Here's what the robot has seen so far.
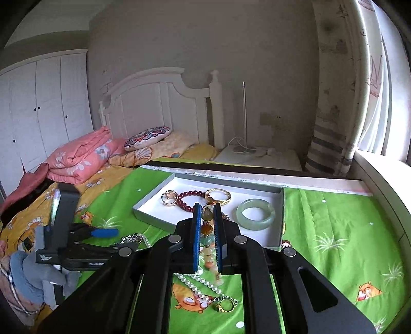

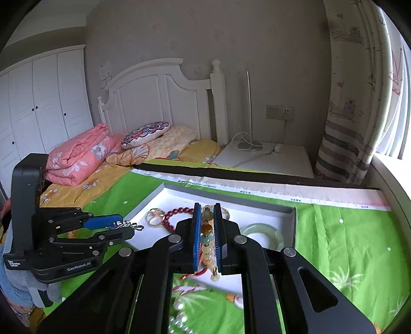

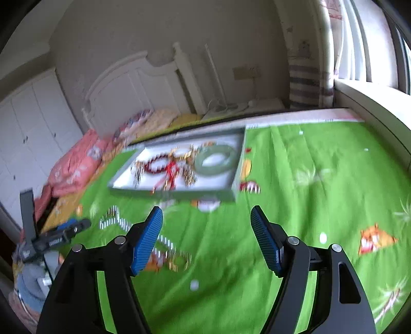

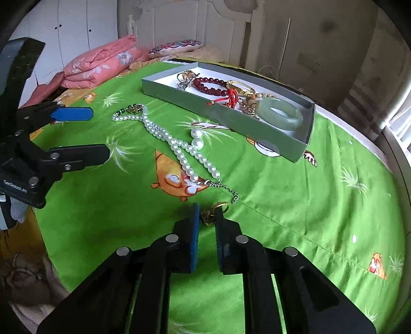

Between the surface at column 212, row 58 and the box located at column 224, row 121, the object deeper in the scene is the surface at column 212, row 58.
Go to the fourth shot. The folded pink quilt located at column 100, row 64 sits 70 centimeters from the camera.
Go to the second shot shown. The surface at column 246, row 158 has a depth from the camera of 82 centimeters.
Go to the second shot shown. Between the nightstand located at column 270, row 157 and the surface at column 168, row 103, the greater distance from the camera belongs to the surface at column 168, row 103.
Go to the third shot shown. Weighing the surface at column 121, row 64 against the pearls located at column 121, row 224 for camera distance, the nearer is the pearls located at column 121, row 224.
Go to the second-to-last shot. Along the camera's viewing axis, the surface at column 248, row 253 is 15 centimeters out.
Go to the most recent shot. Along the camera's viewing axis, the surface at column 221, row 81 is 30 centimeters out.
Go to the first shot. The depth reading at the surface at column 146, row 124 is 139 centimeters.
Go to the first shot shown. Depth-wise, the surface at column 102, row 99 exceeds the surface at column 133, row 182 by 110 centimeters.
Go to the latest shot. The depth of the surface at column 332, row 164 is 18 centimeters.
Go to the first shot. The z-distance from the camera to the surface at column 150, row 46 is 106 centimeters.
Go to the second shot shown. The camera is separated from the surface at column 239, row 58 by 80 centimeters.
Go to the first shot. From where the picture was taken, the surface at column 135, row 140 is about 103 centimeters away.
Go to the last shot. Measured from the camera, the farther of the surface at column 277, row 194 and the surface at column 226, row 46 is the surface at column 226, row 46.
